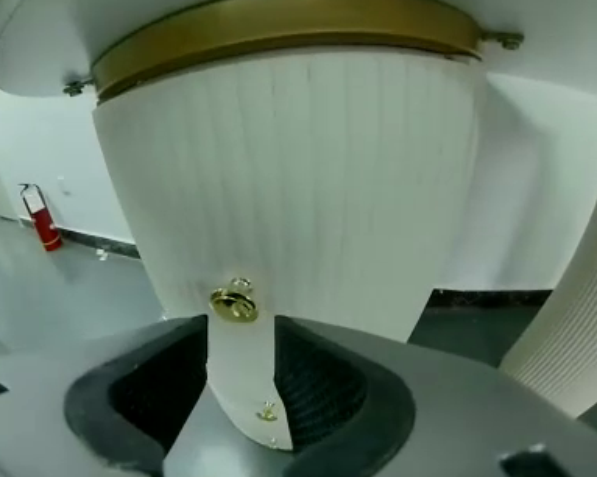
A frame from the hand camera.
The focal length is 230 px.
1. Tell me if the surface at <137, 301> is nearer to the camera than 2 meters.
Yes
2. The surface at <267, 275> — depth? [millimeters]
About 109 millimeters
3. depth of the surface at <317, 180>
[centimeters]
About 8.9 centimeters
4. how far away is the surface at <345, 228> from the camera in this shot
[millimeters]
About 104 millimeters
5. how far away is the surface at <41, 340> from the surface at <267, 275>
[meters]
About 1.165 meters
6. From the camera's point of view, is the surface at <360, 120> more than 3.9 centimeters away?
Yes
